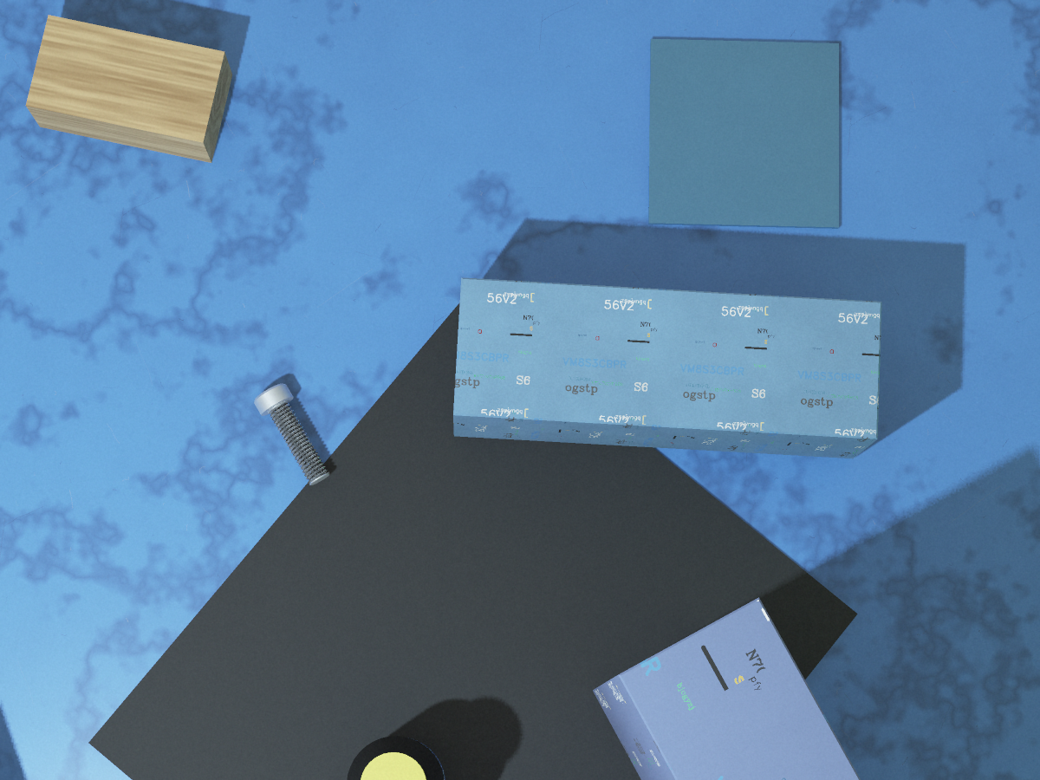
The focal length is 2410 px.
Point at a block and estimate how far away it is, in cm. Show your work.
Pixel: (129, 88)
Edges: (35, 69), (224, 108)
Size in the image = √((224 - 35)² + (108 - 69)²) = 193 px
Real size ≈ 9.6 cm
Depth = focal length · real size / size in the image = 2410 · 9.6 / 193 = 119.9 cm
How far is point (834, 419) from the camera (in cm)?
115.1
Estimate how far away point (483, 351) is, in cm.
115.2
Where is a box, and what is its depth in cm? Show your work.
Pixel: (666, 368)
Edges: (457, 356), (878, 380)
Size in the image = √((878 - 457)² + (380 - 356)²) = 422 px
Real size ≈ 20.2 cm
Depth = focal length · real size / size in the image = 2410 · 20.2 / 422 = 115.4 cm
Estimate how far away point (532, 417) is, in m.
1.15
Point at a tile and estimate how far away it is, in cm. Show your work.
Pixel: (744, 133)
Edges: (649, 132), (838, 135)
Size in the image = √((838 - 649)² + (135 - 132)²) = 189 px
Real size ≈ 9.8 cm
Depth = focal length · real size / size in the image = 2410 · 9.8 / 189 = 125.0 cm
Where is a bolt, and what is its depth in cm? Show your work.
Pixel: (291, 431)
Edges: (267, 389), (321, 479)
Size in the image = √((321 - 267)² + (479 - 389)²) = 105 px
Real size ≈ 5.2 cm
Depth = focal length · real size / size in the image = 2410 · 5.2 / 105 = 119.4 cm
